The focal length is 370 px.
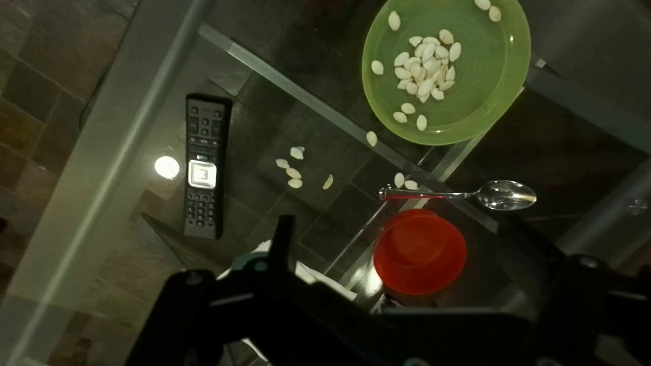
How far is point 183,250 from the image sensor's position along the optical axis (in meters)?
0.528

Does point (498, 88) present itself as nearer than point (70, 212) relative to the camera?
Yes

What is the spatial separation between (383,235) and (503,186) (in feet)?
0.532

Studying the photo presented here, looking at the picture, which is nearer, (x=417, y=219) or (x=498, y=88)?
(x=498, y=88)

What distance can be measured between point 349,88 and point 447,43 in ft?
0.390

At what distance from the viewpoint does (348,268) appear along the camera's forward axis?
540mm

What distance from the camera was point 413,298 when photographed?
0.561 metres

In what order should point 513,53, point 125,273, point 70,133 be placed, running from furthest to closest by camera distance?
1. point 70,133
2. point 125,273
3. point 513,53

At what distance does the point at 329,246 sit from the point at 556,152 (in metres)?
0.320

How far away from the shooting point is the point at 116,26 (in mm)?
1104

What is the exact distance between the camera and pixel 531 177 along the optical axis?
490 mm

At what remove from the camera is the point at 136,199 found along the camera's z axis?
500 millimetres

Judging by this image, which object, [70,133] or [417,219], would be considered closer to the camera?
[417,219]

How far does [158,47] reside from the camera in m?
0.426

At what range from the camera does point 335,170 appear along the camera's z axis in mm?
482

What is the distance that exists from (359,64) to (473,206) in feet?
0.805

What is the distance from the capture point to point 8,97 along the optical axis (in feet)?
3.905

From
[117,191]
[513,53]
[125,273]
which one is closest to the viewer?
[513,53]

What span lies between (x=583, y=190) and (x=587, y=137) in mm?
76

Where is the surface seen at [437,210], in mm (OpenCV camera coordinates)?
(148, 34, 504)

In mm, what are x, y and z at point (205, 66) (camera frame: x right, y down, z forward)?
(-143, -139, 435)

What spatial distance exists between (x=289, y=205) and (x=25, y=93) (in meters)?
1.179

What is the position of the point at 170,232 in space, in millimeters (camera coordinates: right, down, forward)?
(-219, 65, 517)
